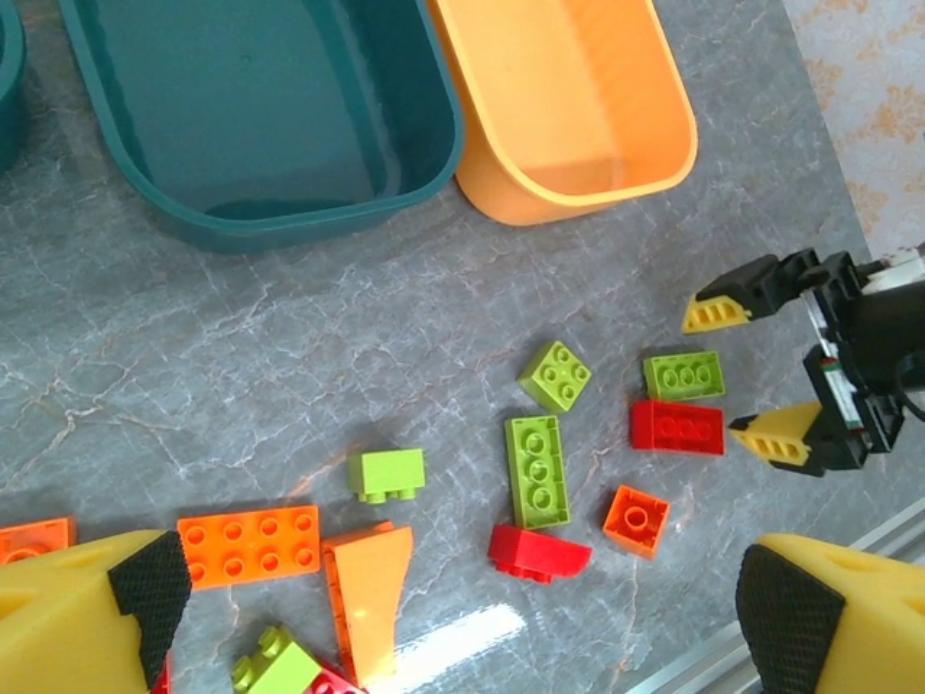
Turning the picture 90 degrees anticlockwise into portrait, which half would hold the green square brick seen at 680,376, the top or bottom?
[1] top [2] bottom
[1] top
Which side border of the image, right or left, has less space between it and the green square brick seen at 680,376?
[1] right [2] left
[1] right
